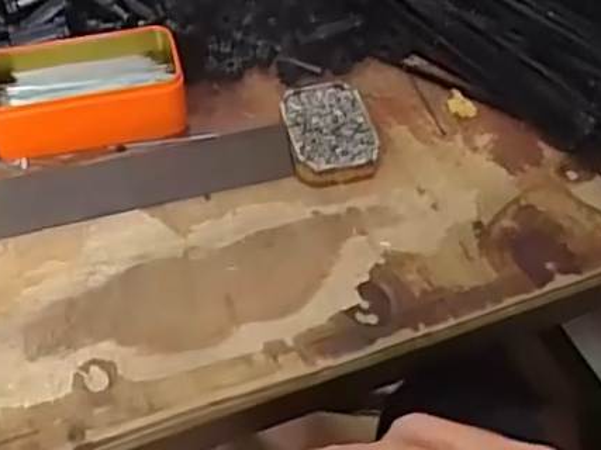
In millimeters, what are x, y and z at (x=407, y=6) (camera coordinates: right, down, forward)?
(86, -177, 645)

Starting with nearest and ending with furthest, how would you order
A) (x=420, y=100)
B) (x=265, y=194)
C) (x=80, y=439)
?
(x=80, y=439), (x=265, y=194), (x=420, y=100)

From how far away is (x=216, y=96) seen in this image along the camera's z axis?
0.623m

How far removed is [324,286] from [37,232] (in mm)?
198

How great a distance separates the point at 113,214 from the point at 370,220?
176 mm

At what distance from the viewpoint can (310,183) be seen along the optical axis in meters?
0.555

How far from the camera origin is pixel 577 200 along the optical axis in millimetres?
547

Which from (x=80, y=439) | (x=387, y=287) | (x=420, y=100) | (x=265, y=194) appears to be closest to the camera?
(x=80, y=439)

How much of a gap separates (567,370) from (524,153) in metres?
0.525

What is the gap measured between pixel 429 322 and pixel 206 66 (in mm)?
273

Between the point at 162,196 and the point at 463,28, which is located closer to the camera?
the point at 162,196

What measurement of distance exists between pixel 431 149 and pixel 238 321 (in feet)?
0.648

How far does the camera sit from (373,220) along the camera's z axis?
537 mm

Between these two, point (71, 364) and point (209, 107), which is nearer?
point (71, 364)

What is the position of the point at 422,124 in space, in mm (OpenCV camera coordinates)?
(91, -75, 592)

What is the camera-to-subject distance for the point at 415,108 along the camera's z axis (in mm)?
604

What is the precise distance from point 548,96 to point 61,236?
364 millimetres

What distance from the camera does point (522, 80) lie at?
1.969 ft

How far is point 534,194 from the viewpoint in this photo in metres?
0.548

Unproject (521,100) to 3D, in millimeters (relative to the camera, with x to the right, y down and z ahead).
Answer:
(164, -92, 594)

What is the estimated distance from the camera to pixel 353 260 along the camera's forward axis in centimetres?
51.4

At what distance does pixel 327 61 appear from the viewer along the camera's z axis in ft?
2.042

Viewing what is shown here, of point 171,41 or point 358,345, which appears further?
point 171,41
